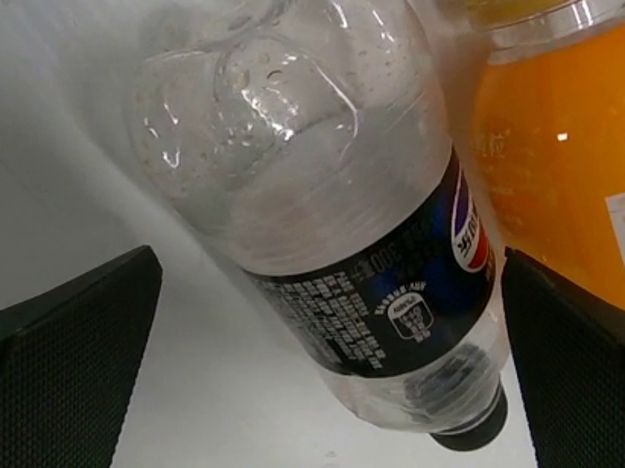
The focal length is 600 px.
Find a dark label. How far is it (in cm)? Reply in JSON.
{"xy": [385, 310], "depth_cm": 12.8}
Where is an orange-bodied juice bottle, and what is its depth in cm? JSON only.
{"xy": [604, 131], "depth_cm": 12.7}
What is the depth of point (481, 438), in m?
0.189
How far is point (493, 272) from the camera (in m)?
0.151
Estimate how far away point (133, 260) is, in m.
0.138
